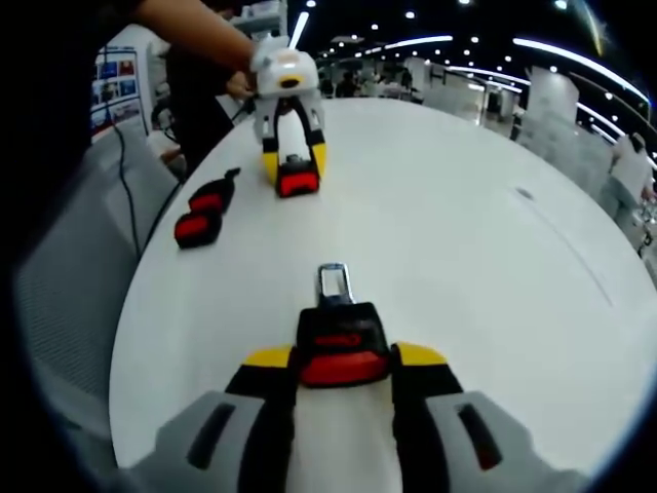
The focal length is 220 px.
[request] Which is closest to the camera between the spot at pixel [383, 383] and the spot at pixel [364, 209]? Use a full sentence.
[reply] In the depth comparison of the spot at pixel [383, 383] and the spot at pixel [364, 209], the closer one is the spot at pixel [383, 383].
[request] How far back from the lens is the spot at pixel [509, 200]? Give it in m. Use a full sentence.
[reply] From the lens, the spot at pixel [509, 200] is about 0.268 metres away.
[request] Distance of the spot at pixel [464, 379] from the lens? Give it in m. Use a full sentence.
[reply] The spot at pixel [464, 379] is at a depth of 0.109 metres.
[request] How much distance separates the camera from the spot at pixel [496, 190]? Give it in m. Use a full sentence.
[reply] Relative to the camera, the spot at pixel [496, 190] sits at a depth of 0.289 metres.
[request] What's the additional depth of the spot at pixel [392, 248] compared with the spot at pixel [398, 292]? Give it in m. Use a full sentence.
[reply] The depth gap between the spot at pixel [398, 292] and the farther spot at pixel [392, 248] is 0.034 metres.
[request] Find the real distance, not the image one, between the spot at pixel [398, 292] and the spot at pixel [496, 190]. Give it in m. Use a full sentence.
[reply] The distance separating the spot at pixel [398, 292] and the spot at pixel [496, 190] is roughly 0.295 metres.
